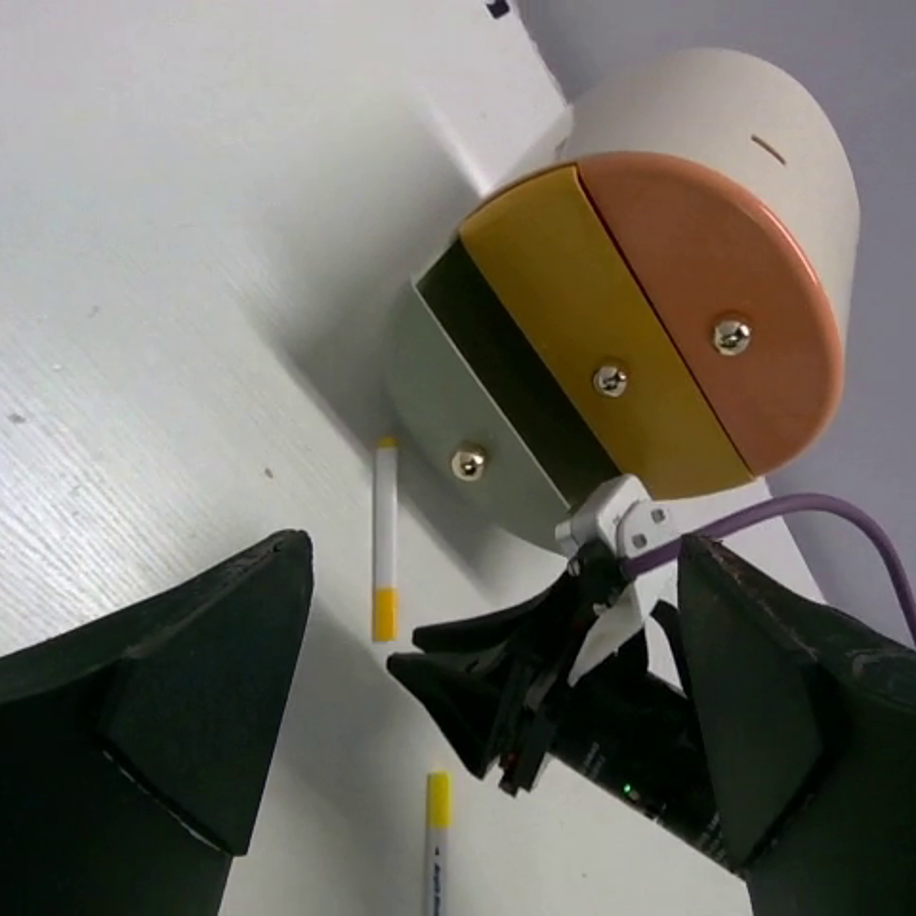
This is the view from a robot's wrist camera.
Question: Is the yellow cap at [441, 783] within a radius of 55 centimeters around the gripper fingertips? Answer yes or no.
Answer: yes

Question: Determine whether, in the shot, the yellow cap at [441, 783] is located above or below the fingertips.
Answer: below

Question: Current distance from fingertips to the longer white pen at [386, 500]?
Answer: roughly 31.7 centimeters

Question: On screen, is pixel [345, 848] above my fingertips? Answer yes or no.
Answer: no

